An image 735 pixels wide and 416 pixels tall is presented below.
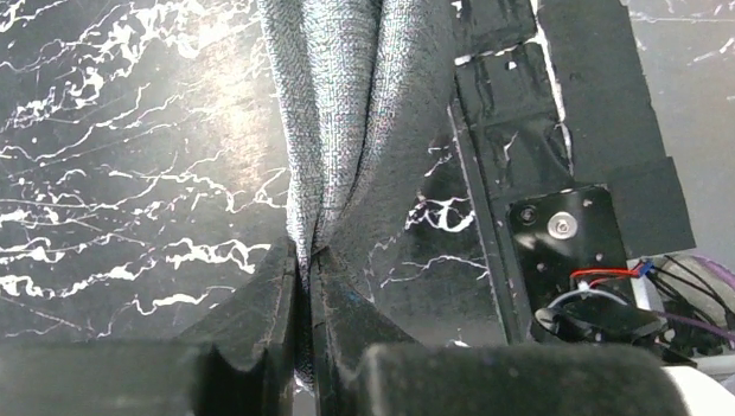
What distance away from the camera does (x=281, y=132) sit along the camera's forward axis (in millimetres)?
431

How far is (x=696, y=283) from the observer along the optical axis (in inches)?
14.77

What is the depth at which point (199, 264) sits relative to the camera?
1.532 feet

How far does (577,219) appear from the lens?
38.8cm

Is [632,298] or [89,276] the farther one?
[89,276]

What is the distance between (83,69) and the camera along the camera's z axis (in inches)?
18.45

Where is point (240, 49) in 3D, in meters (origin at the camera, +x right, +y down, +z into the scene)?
(-0.110, -0.137, 0.428)

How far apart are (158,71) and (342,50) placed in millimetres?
382

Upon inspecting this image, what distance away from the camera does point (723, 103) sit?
356 mm

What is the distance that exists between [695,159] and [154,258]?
1.465 ft

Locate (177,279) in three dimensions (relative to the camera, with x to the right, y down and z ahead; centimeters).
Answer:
(-18.2, 6.8, 47.6)

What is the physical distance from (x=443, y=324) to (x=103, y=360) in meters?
0.41

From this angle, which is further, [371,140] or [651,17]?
[651,17]

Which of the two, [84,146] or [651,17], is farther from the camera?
[84,146]

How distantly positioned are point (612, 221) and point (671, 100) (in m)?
0.09

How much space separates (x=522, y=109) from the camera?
0.39m

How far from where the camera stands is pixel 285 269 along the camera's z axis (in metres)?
0.12

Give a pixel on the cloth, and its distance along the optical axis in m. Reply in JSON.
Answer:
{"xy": [340, 43], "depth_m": 0.127}
